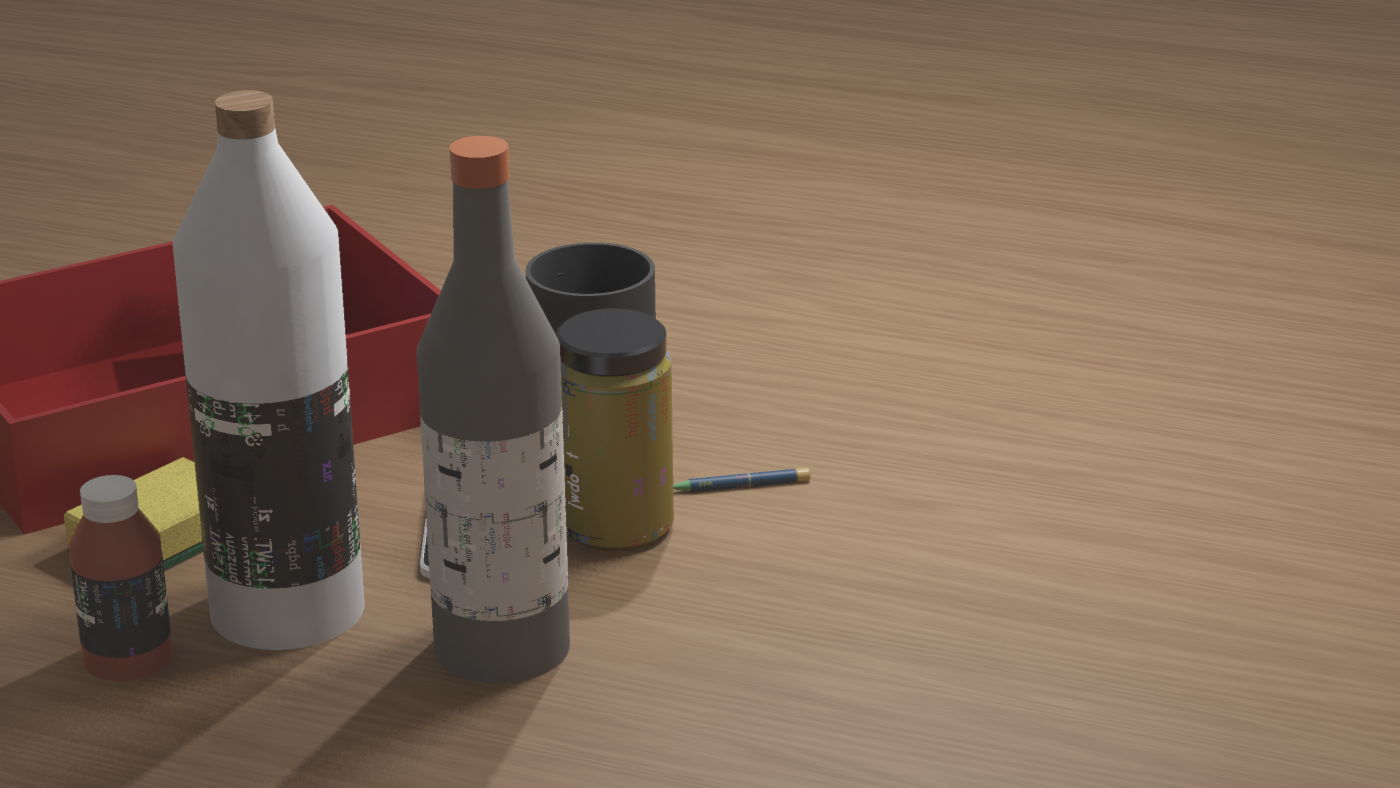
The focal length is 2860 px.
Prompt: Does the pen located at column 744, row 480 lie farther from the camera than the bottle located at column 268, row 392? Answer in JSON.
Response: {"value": true}

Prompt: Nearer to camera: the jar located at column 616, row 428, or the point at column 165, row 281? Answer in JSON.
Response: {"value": "jar located at column 616, row 428"}

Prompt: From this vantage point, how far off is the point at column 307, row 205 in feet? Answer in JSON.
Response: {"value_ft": 5.0}

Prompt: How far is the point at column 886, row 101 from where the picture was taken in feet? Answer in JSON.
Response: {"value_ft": 7.7}

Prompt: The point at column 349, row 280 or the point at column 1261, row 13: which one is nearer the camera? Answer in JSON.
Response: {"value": "point at column 349, row 280"}

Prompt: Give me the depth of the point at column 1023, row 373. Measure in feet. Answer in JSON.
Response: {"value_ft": 6.2}

